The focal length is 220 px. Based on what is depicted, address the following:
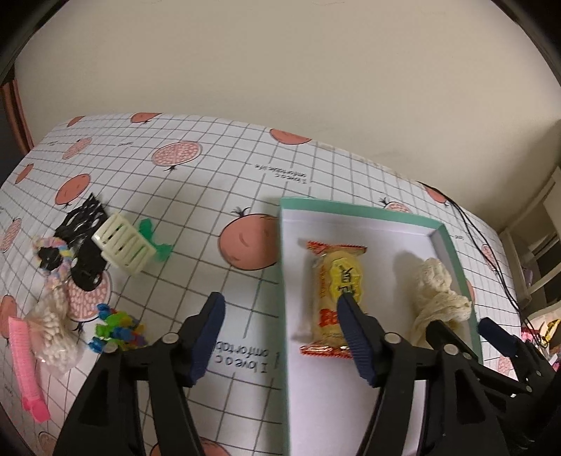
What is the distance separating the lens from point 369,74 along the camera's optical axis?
9.79 inches

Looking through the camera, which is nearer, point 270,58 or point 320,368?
point 320,368

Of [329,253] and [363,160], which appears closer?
[329,253]

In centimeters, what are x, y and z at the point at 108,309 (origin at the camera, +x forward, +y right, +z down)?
(10.9, -11.8, 4.7)

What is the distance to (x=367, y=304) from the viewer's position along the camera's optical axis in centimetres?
18.1

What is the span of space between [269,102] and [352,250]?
0.306 meters

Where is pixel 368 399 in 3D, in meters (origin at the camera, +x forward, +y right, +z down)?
(0.133, 0.074, 0.132)

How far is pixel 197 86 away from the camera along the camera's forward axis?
12.32 inches

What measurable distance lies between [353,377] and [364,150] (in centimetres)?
37.6

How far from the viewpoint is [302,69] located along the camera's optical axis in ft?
0.890

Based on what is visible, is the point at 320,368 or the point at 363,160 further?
the point at 363,160

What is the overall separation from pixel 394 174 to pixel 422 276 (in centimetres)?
21.3

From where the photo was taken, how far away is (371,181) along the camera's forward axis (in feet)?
0.954

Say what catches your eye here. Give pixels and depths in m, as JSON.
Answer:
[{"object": "pomegranate tablecloth", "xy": [196, 196], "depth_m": 0.219}]

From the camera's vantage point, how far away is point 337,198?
25.5cm

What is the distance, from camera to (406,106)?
272mm

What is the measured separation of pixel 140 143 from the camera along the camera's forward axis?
0.856ft

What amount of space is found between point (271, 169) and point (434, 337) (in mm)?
248
